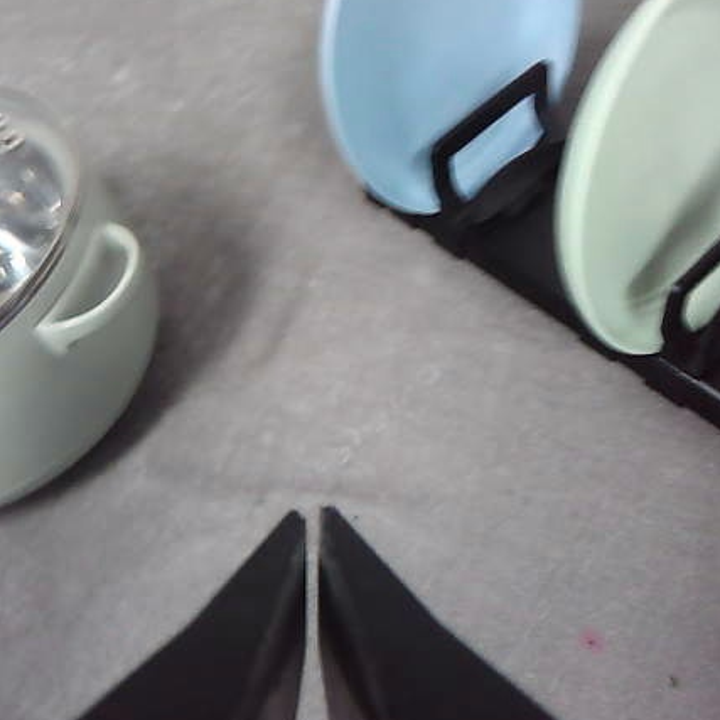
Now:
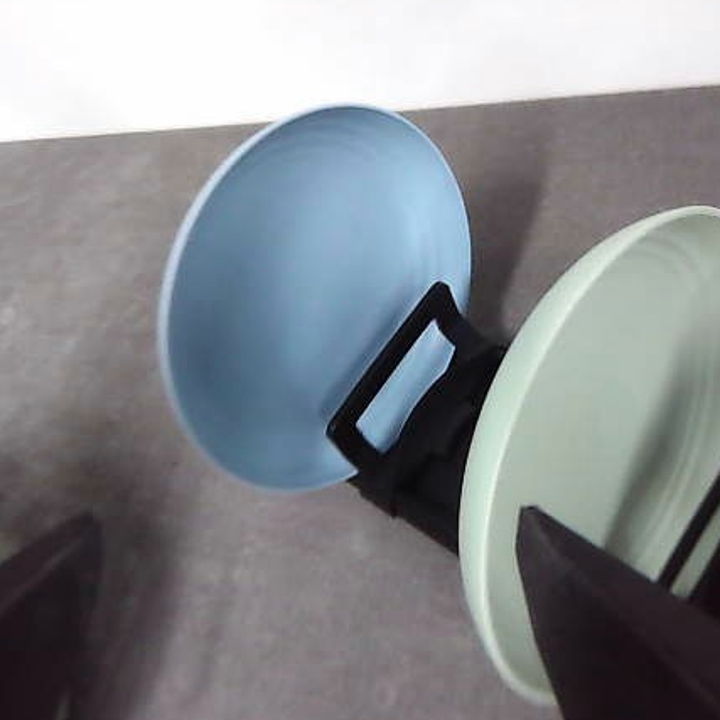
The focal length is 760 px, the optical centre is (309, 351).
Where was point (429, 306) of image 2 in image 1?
[530, 80]
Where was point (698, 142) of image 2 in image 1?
out of view
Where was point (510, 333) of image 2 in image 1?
hidden
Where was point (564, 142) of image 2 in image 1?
hidden
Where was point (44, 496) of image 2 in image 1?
[141, 212]
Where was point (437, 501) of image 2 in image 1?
[501, 248]
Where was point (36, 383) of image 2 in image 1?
[142, 130]
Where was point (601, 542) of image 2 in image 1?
[645, 253]
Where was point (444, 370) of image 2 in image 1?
[524, 150]
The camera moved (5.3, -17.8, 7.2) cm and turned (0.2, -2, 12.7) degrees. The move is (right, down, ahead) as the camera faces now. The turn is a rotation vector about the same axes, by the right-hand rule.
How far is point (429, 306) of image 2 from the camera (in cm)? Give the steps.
Match in image 1: (530, 80)
Lens distortion: small
Without the rotation = (530, 80) rotated by (-0.2, 2, -12.7) degrees = (493, 35)
Disparity in y = 35 - 306 = -271 px
Pixels from centre = 35 - 351 = -316 px
Depth = (focal length × move down - pixels from centre × move ahead) / disparity = (760 × (-17.8) - (-316) × 7.2) / (-271) = (-13528 - (-2275.2)) / (-271) = -11252.8 / (-271) = 41.5 cm
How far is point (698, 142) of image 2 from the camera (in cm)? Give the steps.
Match in image 1: out of view, so can't triangulate
Estimated depth ≈ 49.6 cm
